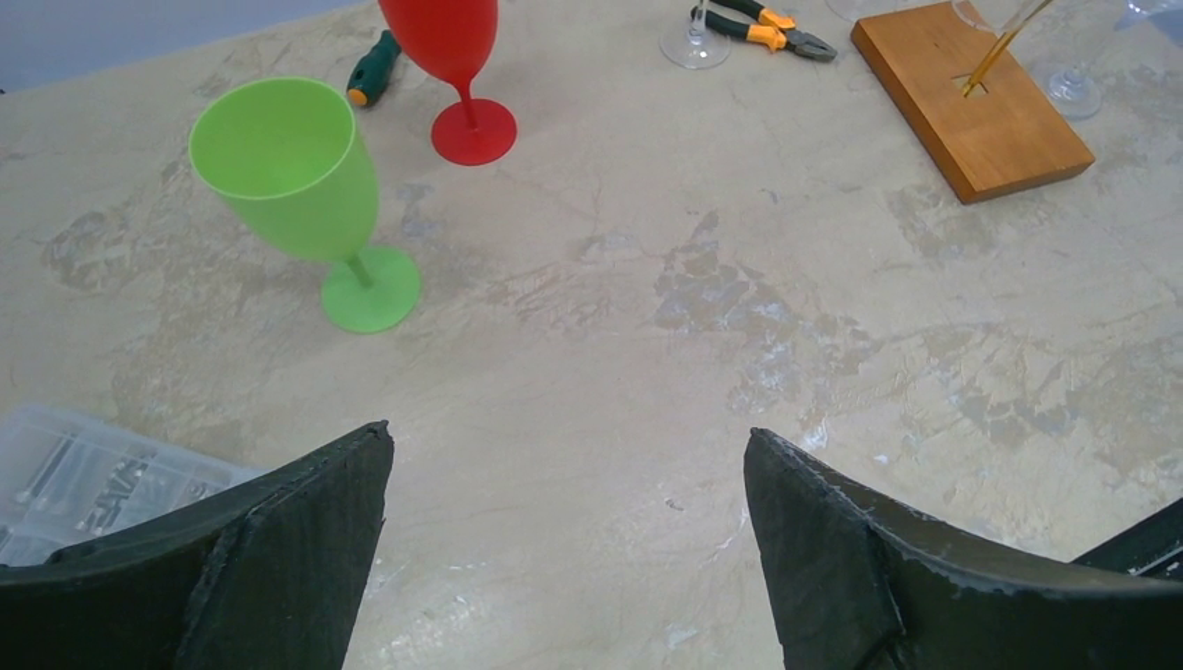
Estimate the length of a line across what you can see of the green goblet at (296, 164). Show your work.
Actual size ≈ 18.0 cm
Edges: (230, 91), (417, 298)
Size in pixels = √((417 - 230)² + (298 - 91)²) = 279 px
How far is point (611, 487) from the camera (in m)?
0.402
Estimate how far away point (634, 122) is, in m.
0.533
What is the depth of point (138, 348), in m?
0.433
